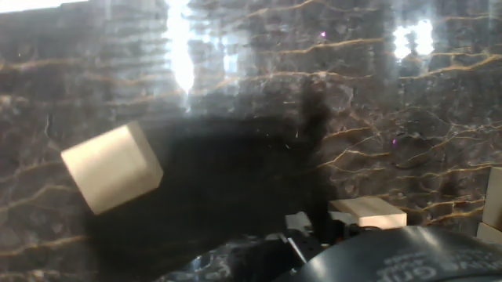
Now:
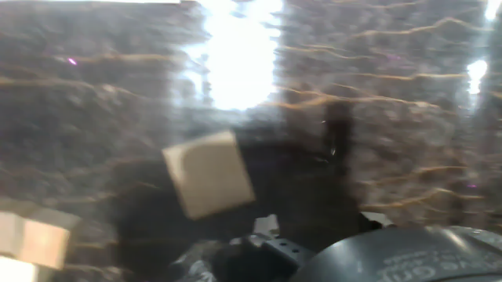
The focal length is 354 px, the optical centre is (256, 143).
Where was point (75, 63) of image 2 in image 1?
out of view
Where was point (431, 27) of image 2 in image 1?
out of view
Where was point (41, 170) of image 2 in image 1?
out of view
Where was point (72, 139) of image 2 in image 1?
out of view
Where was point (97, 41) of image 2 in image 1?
out of view
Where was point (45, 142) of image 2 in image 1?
out of view
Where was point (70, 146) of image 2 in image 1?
out of view
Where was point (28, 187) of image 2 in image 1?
out of view
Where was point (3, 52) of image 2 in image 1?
out of view
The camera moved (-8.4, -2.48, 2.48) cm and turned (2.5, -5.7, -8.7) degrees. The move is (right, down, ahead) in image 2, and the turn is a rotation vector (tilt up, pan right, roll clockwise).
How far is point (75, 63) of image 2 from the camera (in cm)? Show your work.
Same point in image 1: out of view, so can't triangulate
Depth ≈ 26.2 cm
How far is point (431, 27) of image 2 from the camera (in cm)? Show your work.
Same point in image 1: out of view, so can't triangulate
Depth ≈ 27.7 cm
